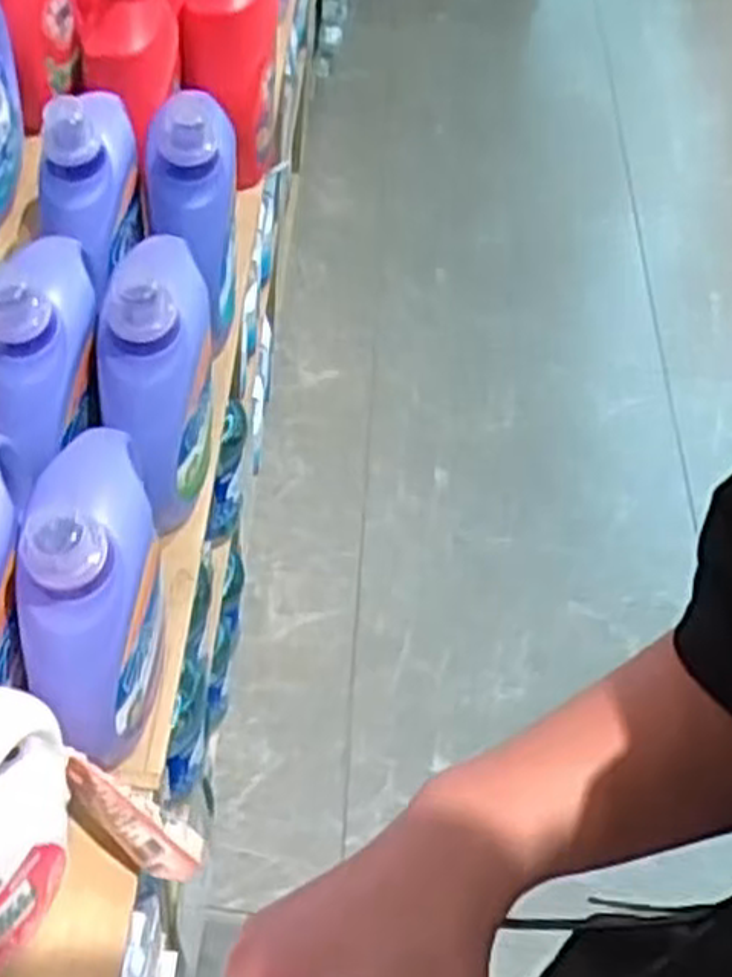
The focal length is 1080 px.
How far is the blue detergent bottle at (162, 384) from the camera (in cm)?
97.5
